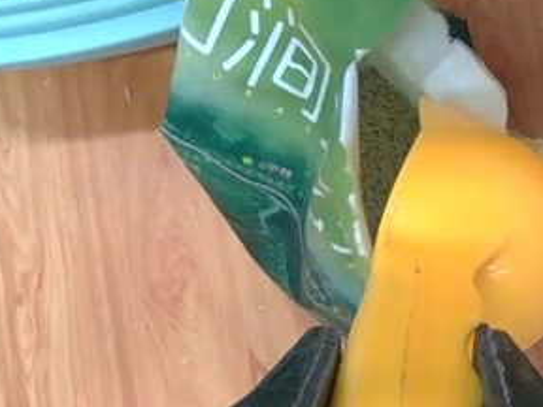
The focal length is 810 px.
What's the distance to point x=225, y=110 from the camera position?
about 0.340 m
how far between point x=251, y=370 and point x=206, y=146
about 0.168 m
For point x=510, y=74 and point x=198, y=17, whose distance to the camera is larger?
point x=510, y=74
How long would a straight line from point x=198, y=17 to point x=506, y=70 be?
about 0.226 m
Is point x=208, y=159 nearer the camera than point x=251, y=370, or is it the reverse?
point x=208, y=159
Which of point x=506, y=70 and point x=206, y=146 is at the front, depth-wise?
point x=206, y=146
